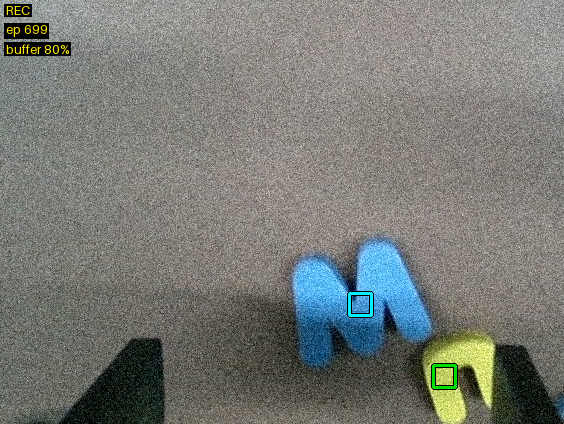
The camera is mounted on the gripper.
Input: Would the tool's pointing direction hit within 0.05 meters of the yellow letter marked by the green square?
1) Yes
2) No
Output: 1) Yes
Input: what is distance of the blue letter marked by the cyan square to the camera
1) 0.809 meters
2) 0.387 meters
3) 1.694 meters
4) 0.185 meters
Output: 4) 0.185 meters
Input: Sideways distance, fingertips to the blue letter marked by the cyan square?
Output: Right: 0.008 meters
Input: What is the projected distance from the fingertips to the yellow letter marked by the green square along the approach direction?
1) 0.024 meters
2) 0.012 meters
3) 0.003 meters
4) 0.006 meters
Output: 1) 0.024 meters
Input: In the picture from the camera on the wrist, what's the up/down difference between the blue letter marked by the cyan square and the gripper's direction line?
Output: Up: 0.013 meters
